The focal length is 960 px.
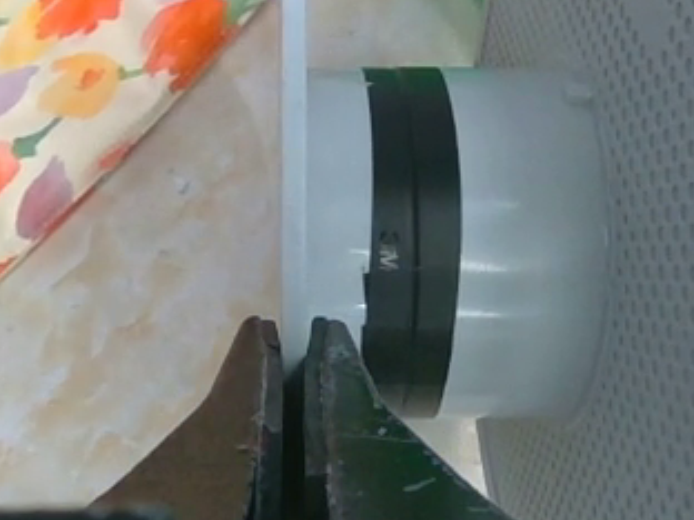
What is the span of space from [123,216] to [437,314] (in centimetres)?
17.8

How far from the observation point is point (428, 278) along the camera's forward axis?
18.4 cm

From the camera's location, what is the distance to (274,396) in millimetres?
117

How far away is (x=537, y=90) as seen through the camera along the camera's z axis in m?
0.19

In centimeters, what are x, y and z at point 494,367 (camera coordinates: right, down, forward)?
(2.8, 2.1, 18.9)

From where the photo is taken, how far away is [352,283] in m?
0.18

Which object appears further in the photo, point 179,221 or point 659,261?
point 179,221

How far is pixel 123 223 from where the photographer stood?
13.14 inches

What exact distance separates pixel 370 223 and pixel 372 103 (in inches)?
1.06

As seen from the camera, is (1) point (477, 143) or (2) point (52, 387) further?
(2) point (52, 387)

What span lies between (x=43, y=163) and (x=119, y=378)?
7.7 cm

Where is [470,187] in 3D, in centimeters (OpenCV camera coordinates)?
(2.3, -1.4, 18.4)

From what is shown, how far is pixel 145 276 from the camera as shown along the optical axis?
1.085 ft

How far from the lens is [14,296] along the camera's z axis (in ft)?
1.07

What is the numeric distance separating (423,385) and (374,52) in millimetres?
182

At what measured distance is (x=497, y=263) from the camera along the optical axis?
18.3 centimetres

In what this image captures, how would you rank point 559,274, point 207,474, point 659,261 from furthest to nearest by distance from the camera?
point 559,274 → point 659,261 → point 207,474

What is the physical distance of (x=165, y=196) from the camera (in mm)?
336

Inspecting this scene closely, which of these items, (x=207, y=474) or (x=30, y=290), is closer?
(x=207, y=474)

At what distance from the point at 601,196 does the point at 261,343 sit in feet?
0.27

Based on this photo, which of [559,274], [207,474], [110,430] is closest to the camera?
[207,474]

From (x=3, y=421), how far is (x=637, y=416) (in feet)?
0.75

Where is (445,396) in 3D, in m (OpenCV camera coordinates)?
(0.020, 0.028, 0.198)
